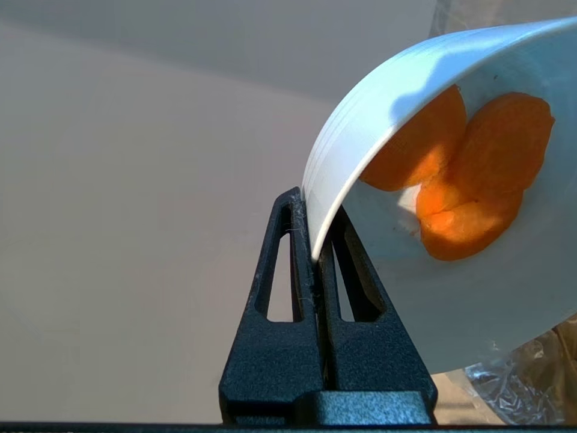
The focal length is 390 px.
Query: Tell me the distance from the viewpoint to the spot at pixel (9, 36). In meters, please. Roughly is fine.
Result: 0.15 meters
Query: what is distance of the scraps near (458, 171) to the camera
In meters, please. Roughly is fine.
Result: 0.13 meters
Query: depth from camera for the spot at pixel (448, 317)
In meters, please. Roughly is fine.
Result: 0.17 meters
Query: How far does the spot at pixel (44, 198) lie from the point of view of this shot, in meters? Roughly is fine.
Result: 0.17 meters
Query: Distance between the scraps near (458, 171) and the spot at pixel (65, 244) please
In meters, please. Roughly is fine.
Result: 0.18 meters
